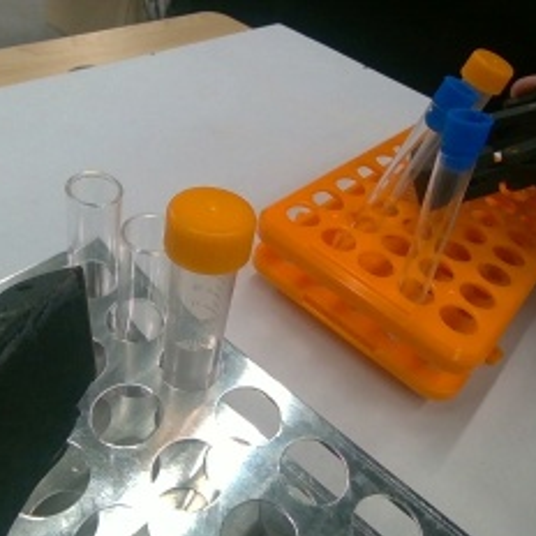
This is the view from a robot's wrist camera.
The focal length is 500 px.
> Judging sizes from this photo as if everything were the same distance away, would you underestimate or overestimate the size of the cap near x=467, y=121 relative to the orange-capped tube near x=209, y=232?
underestimate
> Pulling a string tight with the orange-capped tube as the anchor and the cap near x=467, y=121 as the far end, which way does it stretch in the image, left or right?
right
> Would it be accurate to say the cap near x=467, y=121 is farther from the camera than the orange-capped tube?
yes
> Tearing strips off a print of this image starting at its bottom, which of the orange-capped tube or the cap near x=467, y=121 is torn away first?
the orange-capped tube
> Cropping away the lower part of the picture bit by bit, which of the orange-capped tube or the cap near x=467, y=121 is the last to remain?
the cap
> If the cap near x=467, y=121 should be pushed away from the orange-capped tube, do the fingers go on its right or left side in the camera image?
left
